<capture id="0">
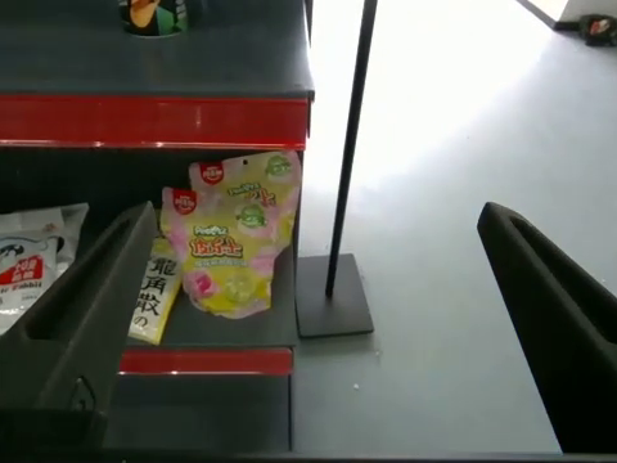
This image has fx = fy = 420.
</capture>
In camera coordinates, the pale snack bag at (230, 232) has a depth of 0.590 m.
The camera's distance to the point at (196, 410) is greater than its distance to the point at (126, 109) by 0.636 m.
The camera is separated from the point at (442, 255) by 1.504 m.
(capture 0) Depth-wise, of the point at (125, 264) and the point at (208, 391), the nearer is the point at (125, 264).
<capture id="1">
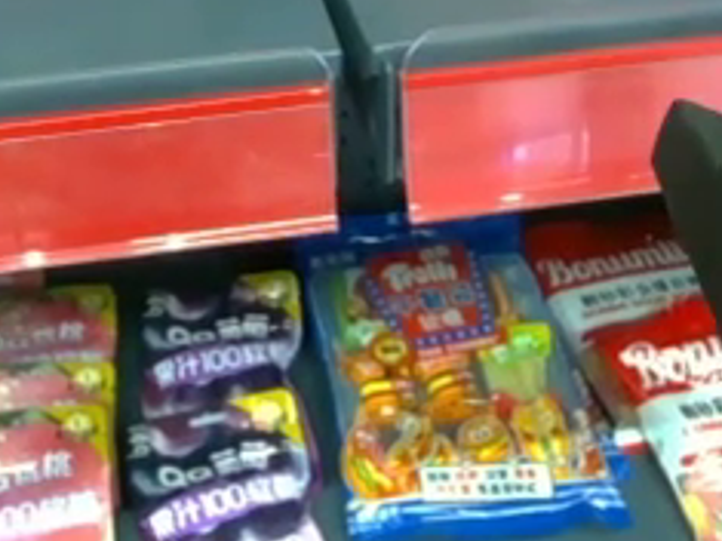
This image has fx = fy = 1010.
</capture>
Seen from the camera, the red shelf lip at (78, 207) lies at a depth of 0.245 m.
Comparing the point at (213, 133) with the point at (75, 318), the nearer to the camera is the point at (213, 133).
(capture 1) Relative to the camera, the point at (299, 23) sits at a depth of 0.261 m.
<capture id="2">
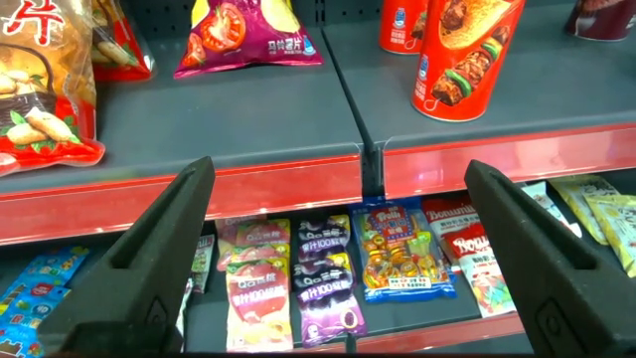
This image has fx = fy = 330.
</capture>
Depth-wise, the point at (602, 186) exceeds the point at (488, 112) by 0.476 m.
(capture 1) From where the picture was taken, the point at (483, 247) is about 0.731 m away.
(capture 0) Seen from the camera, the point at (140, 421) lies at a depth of 0.944 m.
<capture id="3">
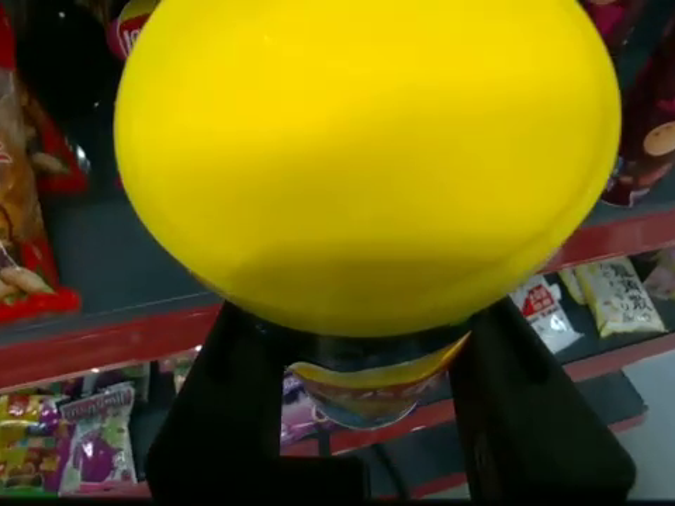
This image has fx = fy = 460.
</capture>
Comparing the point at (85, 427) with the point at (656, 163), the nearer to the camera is the point at (656, 163).
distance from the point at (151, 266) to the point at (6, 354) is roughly 0.124 m
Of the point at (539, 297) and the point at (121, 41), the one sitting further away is the point at (539, 297).
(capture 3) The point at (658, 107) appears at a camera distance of 0.405 m.
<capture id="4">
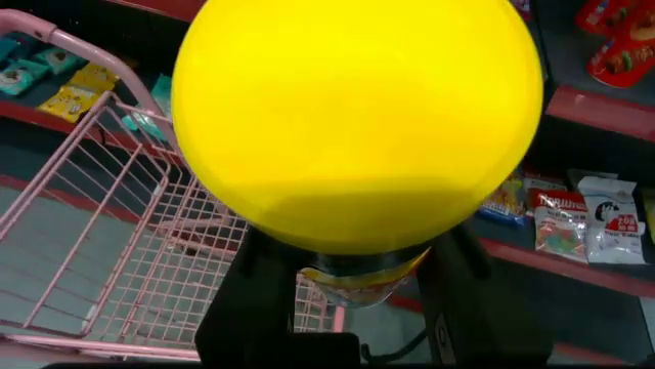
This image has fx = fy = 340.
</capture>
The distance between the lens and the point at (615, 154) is 0.881 m.
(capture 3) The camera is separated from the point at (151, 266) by 0.387 m.
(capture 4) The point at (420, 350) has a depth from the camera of 1.159 m.
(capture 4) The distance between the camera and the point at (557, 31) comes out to 0.534 m.
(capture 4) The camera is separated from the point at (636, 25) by 0.428 m.
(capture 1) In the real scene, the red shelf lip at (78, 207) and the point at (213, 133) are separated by 0.039 m, point to point.
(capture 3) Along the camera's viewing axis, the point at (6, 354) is 0.339 m out.
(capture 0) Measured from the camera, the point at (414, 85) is 2.221 m away.
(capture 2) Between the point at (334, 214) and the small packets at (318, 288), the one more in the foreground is the small packets at (318, 288).
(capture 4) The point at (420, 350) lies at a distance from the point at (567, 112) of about 0.963 m.
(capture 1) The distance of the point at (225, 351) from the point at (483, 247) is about 0.198 m.
